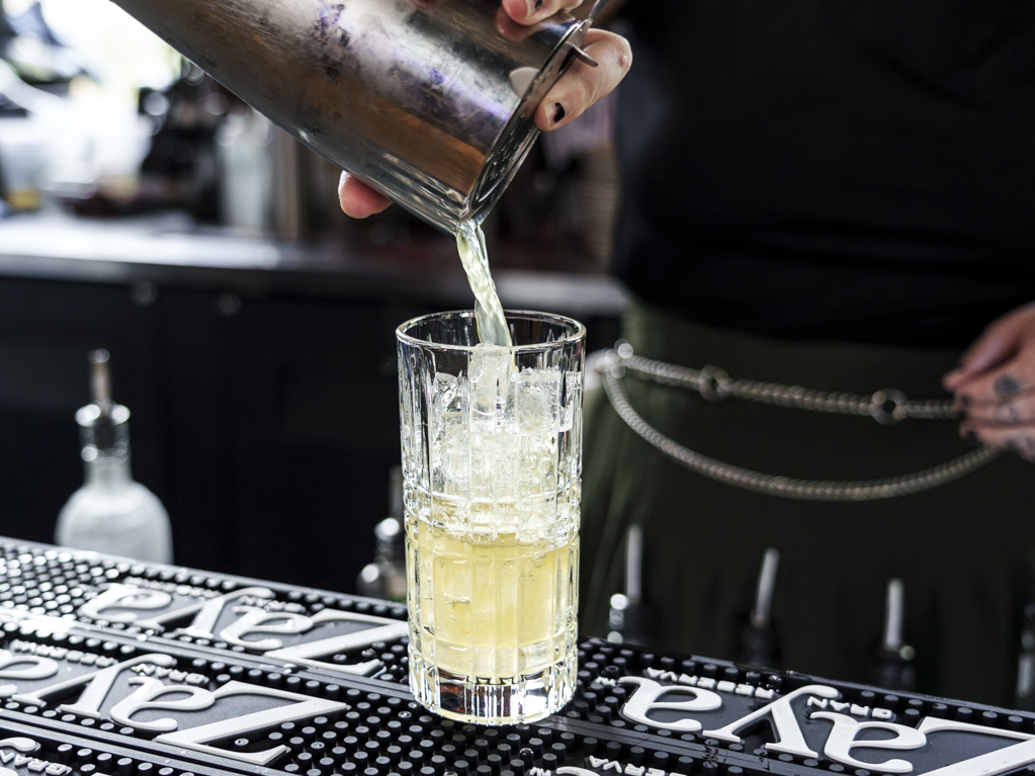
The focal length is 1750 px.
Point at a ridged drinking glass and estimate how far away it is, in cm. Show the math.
Location: (491, 515)
Opposite edges: (472, 315), (495, 722)
Size in pixels = sqrt((495 - 472)**2 + (722 - 315)**2) = 408 px
Real size ~ 16.9 cm
Distance = focal length * real size / size in pixels = 1750 * 16.9 / 408 = 72.5 cm
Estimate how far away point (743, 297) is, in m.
1.054
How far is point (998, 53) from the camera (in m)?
0.980
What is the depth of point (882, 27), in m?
1.003
